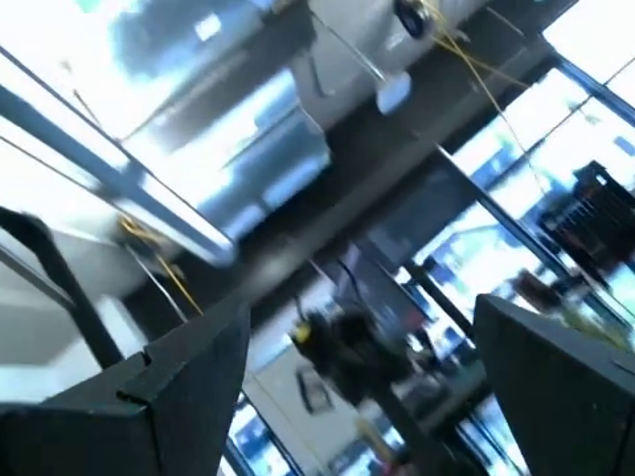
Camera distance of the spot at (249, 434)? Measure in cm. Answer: around 353.9 centimetres
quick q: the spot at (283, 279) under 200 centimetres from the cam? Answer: no
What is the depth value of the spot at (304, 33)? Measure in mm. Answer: around 2631 millimetres
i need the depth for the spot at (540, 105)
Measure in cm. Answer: around 330.9 centimetres
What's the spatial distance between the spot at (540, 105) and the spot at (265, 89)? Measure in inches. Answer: around 84.8 inches
